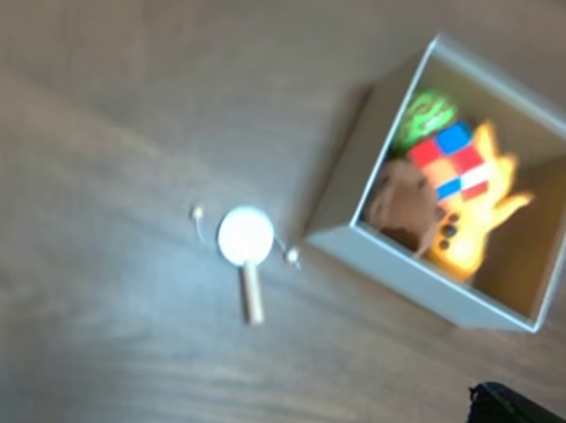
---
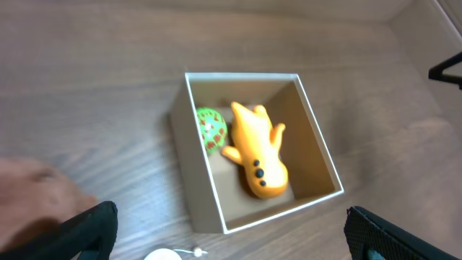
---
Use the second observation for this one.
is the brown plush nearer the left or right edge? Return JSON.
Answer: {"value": "left"}
